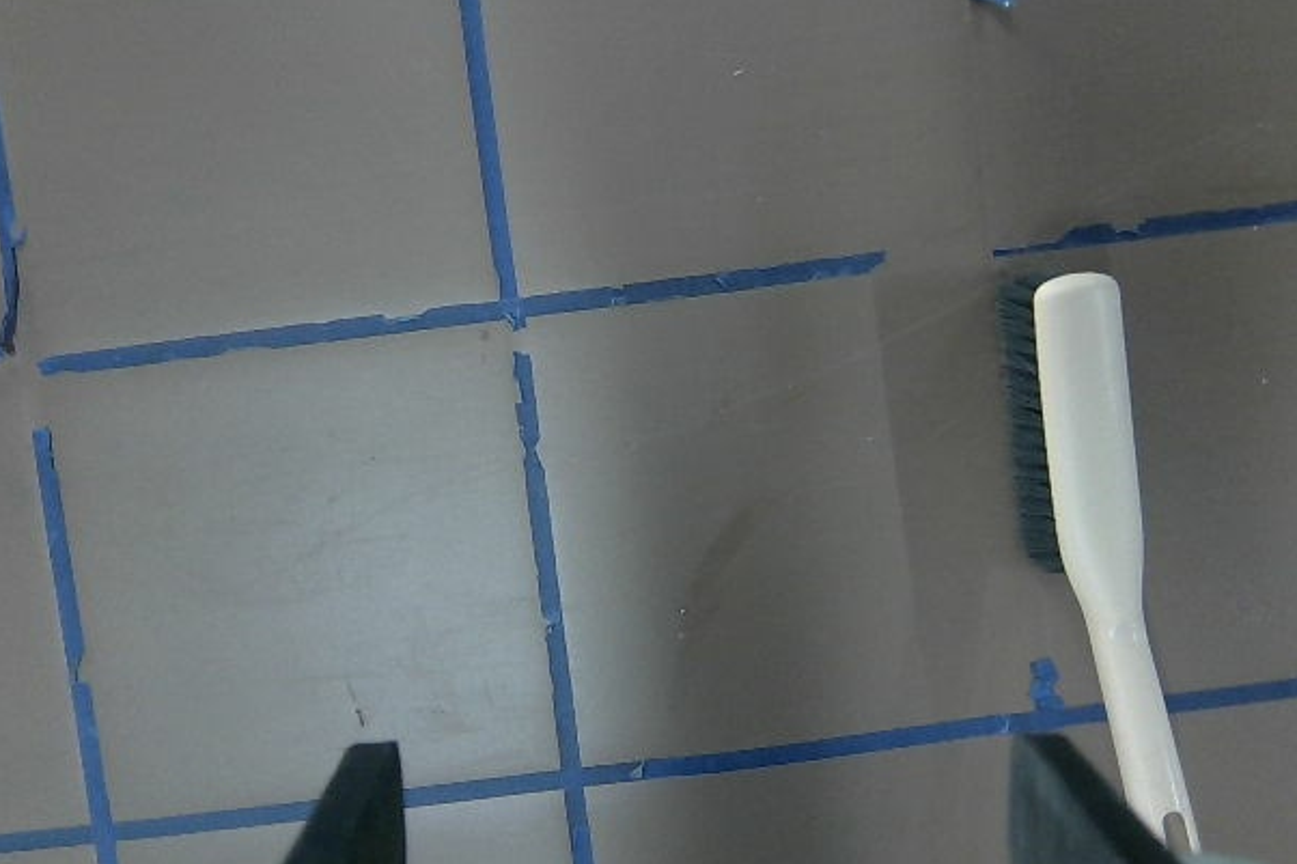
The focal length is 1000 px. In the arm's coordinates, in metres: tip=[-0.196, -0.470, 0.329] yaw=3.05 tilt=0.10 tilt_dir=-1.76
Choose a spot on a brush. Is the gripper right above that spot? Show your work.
Brush: pixel (1063, 322)
Spot straight below the gripper: (647, 510)
Gap right in the image ≈ 0.183 m
Gap up in the image ≈ 0.087 m
Image right, in the arm's axes = (cos(yaw), sin(yaw)) = (cos(3.05), sin(3.05)) = (-0.996, 0.091)
Image up, in the arm's axes = (-sin(yaw), cos(yaw)) = (-0.091, -0.996)
Move = gap right × image right + gap up × image up = 0.183 × (-0.996, 0.091) + 0.087 × (-0.091, -0.996) = (-0.190, -0.070) m
Target = tip + move = (-0.196, -0.470) + (-0.190, -0.070) = (-0.386, -0.540) m
Length of the move = √((-0.190)² + (-0.070)²) = 0.202 m
Lined up (within 0.02 m)? 0.202 ≥ 0.02, so no
